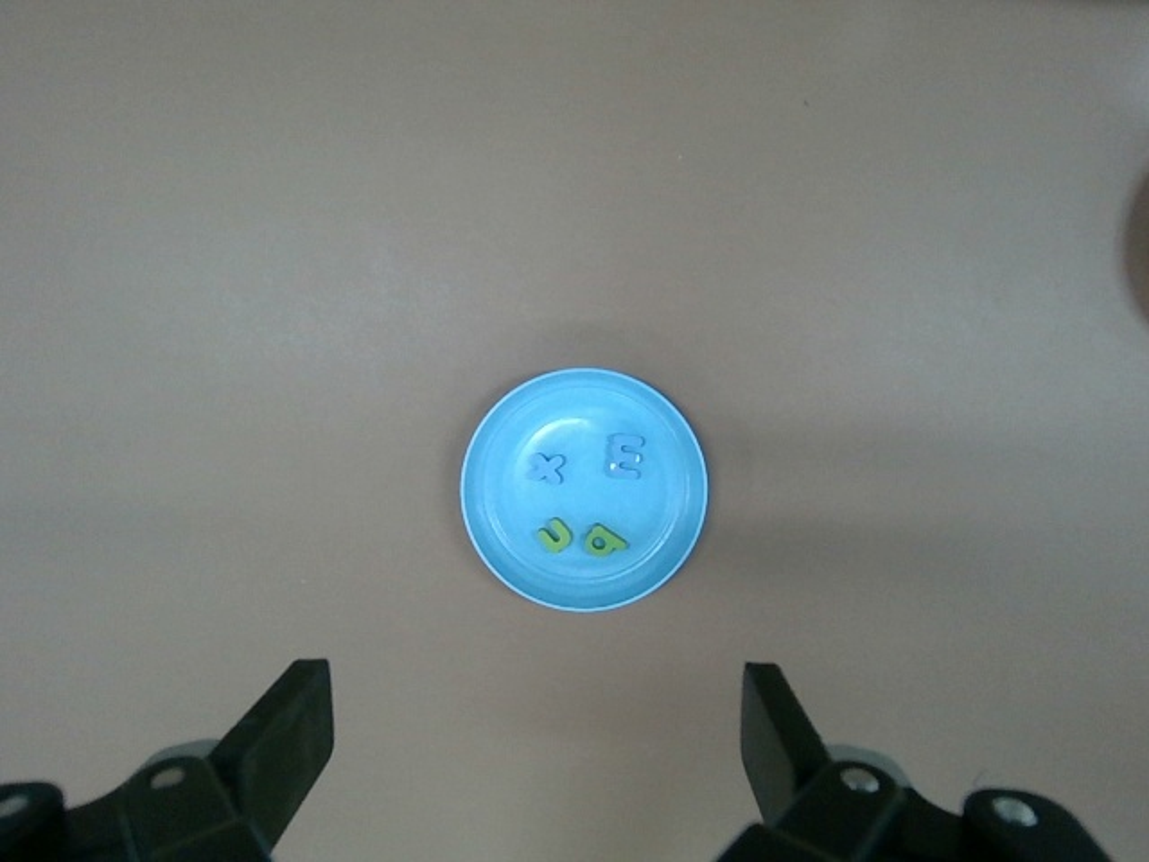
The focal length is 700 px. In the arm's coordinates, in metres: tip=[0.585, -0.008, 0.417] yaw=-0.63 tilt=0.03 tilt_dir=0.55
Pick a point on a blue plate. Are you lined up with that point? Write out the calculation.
Blue plate: at (584, 467)
Where the gripper would land: (563, 482)
Offset right in the image ≈ 0.018 m
Offset up in the image ≈ 0.012 m
Image right, in the arm's axes = (cos(yaw), sin(yaw)) = (cos(-0.63), sin(-0.63)) = (0.808, -0.589)
Image up, in the arm's axes = (-sin(yaw), cos(yaw)) = (0.589, 0.808)
Move = offset right · image right + offset up · image up = 0.018 · (0.808, -0.589) + 0.012 · (0.589, 0.808) = (0.022, -0.001) m
New position = tip + move = (0.585, -0.008) + (0.022, -0.001) = (0.607, -0.009) m
Length of the move = √(0.022² + (-0.001)²) = 0.022 m
Lined up (within 0.02 m)? 0.022 ≥ 0.02, so no
